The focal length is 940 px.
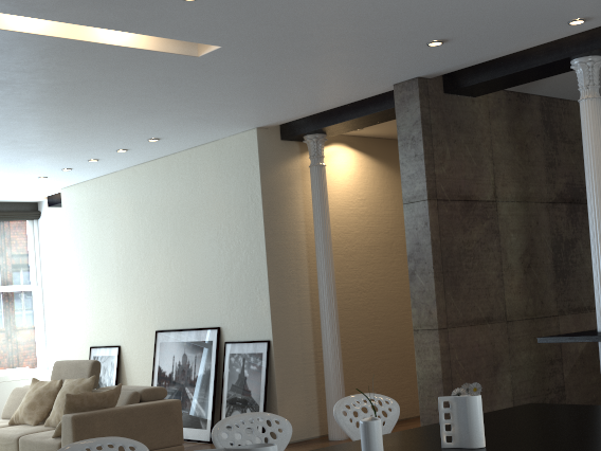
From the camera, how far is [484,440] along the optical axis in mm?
3322

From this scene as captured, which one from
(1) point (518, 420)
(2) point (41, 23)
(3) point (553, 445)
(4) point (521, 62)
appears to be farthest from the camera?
(4) point (521, 62)

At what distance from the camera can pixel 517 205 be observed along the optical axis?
26.4ft

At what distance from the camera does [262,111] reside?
824cm

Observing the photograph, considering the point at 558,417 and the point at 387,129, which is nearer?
the point at 558,417

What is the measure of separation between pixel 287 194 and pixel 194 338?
6.09ft

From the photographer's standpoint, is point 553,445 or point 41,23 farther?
point 41,23

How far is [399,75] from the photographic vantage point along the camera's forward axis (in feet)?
24.0

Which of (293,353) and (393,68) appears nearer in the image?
(393,68)

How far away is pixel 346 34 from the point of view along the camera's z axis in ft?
20.0

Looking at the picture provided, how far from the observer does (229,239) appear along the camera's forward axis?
9.27m

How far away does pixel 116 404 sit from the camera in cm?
775

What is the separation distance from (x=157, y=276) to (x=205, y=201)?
4.03ft

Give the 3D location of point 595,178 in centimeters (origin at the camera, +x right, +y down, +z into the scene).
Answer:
(210, -33, 669)

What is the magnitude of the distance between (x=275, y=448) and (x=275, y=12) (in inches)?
135

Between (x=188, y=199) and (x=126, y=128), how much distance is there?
146 centimetres

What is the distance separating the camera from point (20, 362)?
12.7 metres

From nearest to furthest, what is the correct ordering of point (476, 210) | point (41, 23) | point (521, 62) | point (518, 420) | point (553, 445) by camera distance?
point (553, 445)
point (518, 420)
point (41, 23)
point (521, 62)
point (476, 210)

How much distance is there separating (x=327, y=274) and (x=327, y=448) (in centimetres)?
528

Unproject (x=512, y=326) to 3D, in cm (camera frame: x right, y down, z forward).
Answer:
(178, 85, 783)

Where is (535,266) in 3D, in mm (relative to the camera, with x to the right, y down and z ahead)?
(2047, 355, 8137)

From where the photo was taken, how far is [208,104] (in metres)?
7.79

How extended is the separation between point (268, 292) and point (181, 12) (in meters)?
3.90
